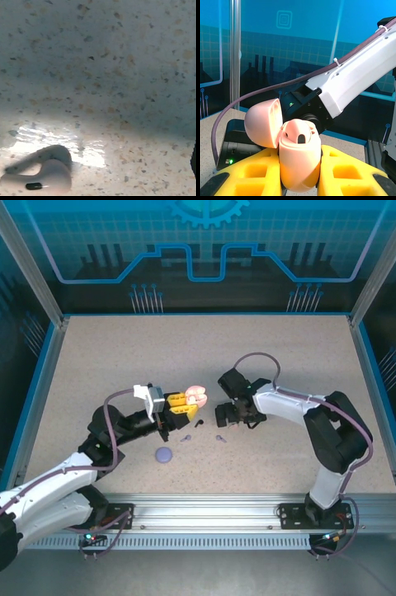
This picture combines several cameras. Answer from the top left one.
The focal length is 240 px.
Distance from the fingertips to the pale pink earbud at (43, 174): two centimetres.
